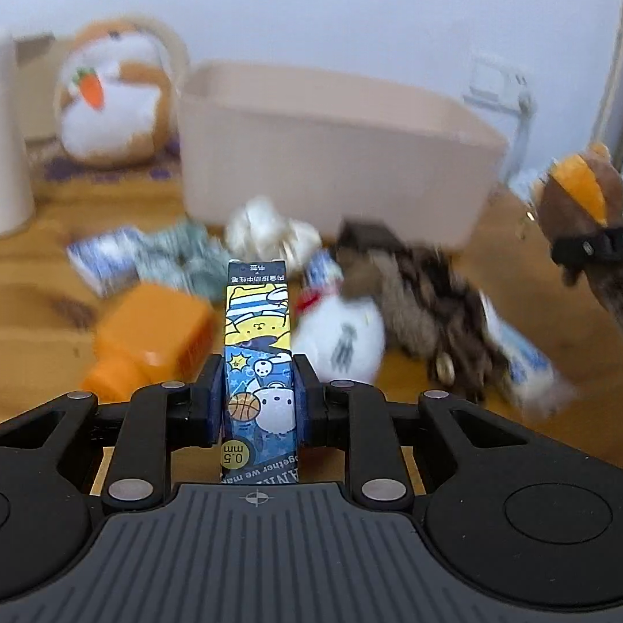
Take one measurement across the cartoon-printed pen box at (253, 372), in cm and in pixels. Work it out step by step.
Real span ≈ 2.0 cm
Endpoints: (225, 372), (291, 372)
Span in pixels = 291 − 225 = 66 px
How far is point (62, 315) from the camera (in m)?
0.278
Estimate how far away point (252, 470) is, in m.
0.108
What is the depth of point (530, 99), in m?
0.643
